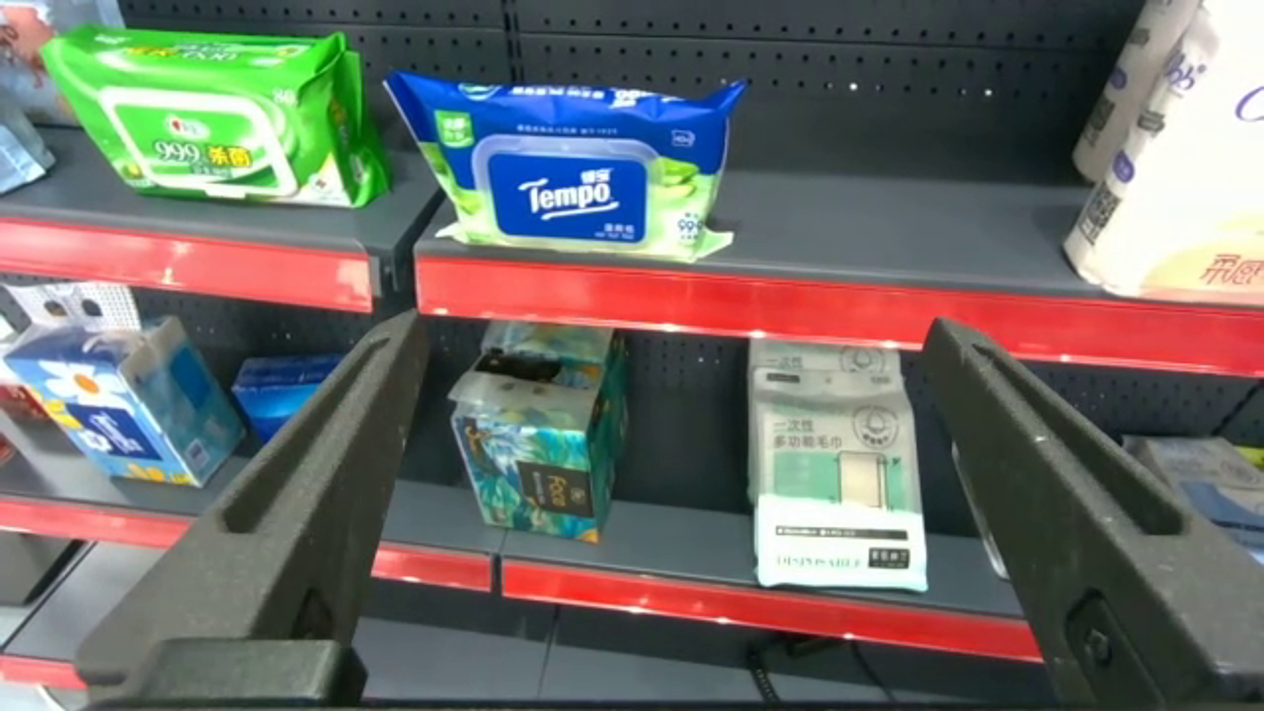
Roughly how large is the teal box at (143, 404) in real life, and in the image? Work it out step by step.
Physical span ≈ 20.2 cm
Edge pixels: (80, 328), (206, 479)
Span in the image = √((206 − 80)² + (479 − 328)²) = 197 px
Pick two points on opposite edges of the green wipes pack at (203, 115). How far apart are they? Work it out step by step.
Physical span ≈ 19.3 cm
Edge pixels: (76, 111), (370, 121)
Span in the image = √((370 − 76)² + (121 − 111)²) = 294 px
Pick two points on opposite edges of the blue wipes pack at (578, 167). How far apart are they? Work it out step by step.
Physical span ≈ 17.9 cm
Edge pixels: (428, 162), (718, 172)
Span in the image = √((718 − 428)² + (172 − 162)²) = 290 px
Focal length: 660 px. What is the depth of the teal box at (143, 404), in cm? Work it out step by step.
Depth = focal length × physical span / span in the image = 660 × 20.2 / 197 = 67.7 cm
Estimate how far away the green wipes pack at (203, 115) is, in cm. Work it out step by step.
Depth = focal length × physical span / span in the image = 660 × 19.3 / 294 = 43.3 cm
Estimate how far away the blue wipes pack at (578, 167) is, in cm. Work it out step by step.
Depth = focal length × physical span / span in the image = 660 × 17.9 / 290 = 40.7 cm
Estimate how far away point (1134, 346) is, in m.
0.41
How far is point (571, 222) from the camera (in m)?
0.40
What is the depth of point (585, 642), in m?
0.97
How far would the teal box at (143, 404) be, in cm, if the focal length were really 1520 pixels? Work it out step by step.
Depth = focal length × physical span / span in the image = 1520 × 20.2 / 197 = 155.9 cm
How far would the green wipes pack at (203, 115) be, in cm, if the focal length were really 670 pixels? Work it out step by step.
Depth = focal length × physical span / span in the image = 670 × 19.3 / 294 = 44.0 cm
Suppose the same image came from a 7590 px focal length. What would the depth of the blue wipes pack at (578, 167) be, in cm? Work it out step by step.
Depth = focal length × physical span / span in the image = 7590 × 17.9 / 290 = 468.5 cm
